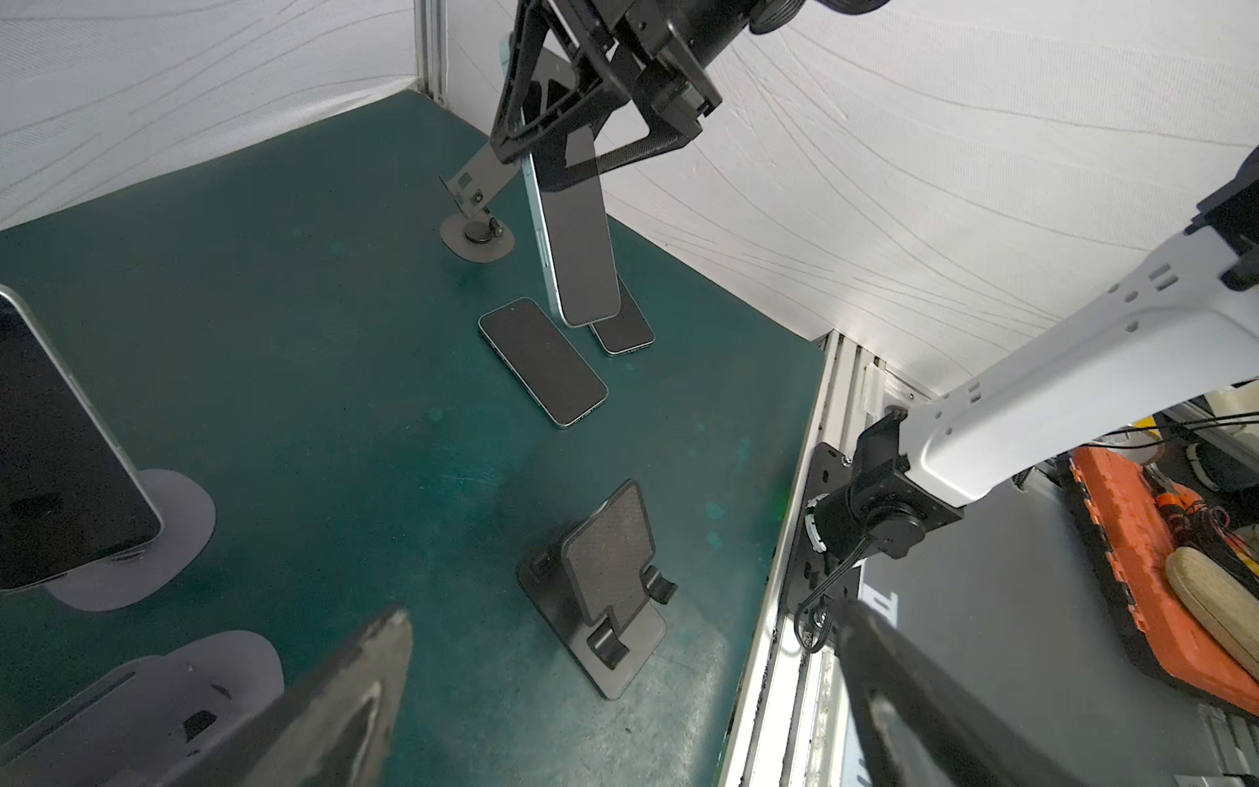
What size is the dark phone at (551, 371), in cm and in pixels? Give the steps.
Real size ≈ 14.4 cm
Edges: (499, 308), (587, 413)
Size in the image = sqrt((587 - 499)^2 + (413 - 308)^2) = 137 px
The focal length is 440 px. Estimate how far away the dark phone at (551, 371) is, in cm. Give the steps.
Depth = focal length * real size / size in the image = 440 * 14.4 / 137 = 46.2 cm
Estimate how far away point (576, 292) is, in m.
0.27
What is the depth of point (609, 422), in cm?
45.1
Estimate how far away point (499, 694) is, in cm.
30.7
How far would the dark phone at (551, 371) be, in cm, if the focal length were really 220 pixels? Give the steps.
Depth = focal length * real size / size in the image = 220 * 14.4 / 137 = 23.1 cm
